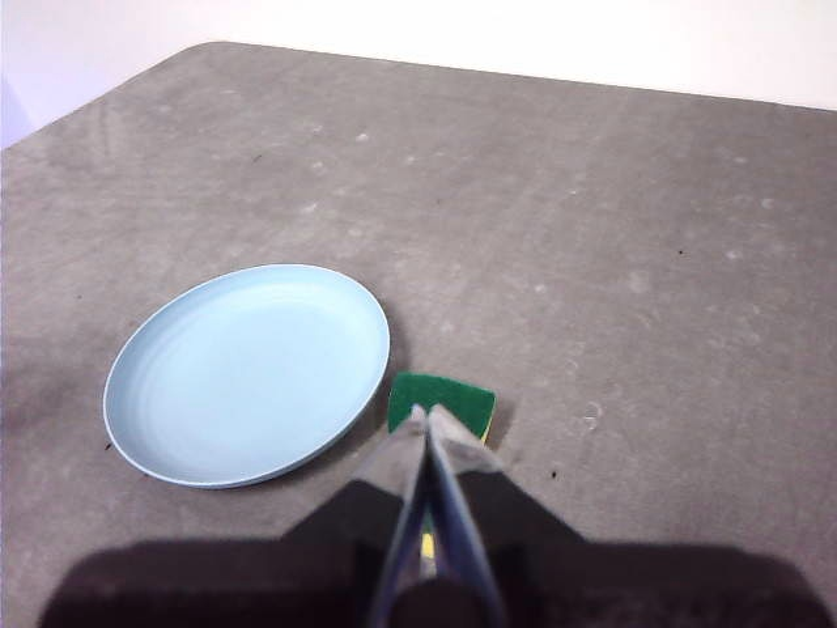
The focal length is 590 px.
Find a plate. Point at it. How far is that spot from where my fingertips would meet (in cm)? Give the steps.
Where the fingertips would meet: at (428, 426), depth ≈ 13.4 cm
Plate: at (251, 372), depth ≈ 43.2 cm
Ahead = object depth - fingertip depth = 43.2 - 13.4 = 29.8 cm
Right of the fingertips ≈ -12.9 cm
Down from the fingertips ≈ 1.8 cm
Distance = √(ahead² + right² + down²) = √(29.8² + (-12.9)² + 1.8²) = 32.5 cm
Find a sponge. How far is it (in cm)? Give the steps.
Location: (468, 402)
Edge pixels: (388, 400), (492, 412)
Apparent span = √((492 - 388)² + (412 - 400)²) = 105 px
True span ≈ 6.5 cm
Distance from the camera = focal length · true span / apparent span = 590 · 6.5 / 105 = 36.5 cm
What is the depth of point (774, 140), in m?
0.59
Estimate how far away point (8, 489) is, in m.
0.39
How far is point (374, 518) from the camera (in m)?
0.08
